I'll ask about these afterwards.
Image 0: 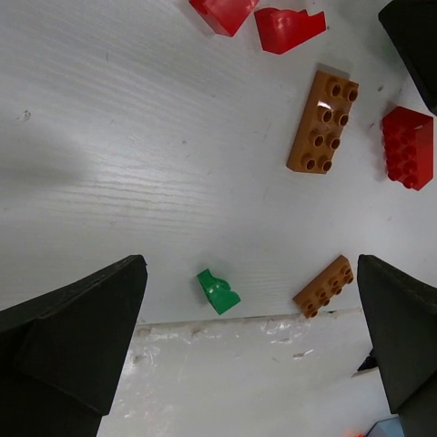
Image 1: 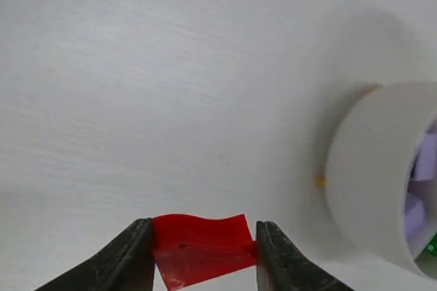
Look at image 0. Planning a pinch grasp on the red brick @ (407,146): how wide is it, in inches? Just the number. 1.4
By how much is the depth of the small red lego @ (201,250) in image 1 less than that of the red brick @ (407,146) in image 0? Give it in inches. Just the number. 5.0
